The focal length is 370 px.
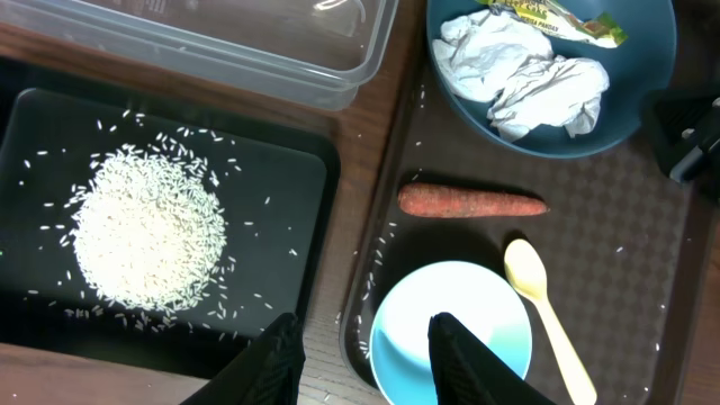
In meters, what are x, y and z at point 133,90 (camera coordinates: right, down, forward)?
(-0.184, -0.090, 0.291)

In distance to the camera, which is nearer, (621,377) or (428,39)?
(428,39)

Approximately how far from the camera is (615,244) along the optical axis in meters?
0.325

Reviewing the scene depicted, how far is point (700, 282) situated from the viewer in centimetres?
32.5

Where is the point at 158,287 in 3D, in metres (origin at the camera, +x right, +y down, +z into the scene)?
(-0.161, 0.066, 0.285)

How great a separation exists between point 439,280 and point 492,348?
70 mm

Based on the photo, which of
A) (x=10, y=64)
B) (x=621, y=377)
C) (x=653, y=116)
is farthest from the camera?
(x=621, y=377)

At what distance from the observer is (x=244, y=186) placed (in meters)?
0.296

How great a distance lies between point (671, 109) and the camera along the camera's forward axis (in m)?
0.240

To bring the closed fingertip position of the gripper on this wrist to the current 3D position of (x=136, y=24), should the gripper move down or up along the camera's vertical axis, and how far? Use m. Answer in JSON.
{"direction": "up", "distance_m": 0.137}

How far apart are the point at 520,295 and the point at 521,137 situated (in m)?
0.133

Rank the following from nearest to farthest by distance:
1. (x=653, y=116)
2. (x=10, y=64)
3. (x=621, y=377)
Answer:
1. (x=653, y=116)
2. (x=10, y=64)
3. (x=621, y=377)

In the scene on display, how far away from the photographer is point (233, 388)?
6.0 centimetres

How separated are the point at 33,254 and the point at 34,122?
0.103m

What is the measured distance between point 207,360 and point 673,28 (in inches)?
17.48

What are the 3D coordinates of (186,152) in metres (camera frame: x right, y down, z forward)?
(-0.142, -0.041, 0.292)

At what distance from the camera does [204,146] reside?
0.294m

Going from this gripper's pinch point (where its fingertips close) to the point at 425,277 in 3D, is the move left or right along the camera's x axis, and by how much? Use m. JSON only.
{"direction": "right", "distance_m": 0.049}

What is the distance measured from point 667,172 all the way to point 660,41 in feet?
0.468

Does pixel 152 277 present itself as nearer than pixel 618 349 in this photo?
Yes

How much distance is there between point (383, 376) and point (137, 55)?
305mm

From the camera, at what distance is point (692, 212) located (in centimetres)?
33.1

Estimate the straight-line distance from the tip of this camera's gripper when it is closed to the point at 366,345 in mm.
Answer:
221

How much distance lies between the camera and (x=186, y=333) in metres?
0.286

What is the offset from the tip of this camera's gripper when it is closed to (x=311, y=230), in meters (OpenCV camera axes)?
(-0.042, -0.012, 0.205)

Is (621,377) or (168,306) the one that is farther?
(621,377)

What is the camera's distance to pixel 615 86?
12.13 inches
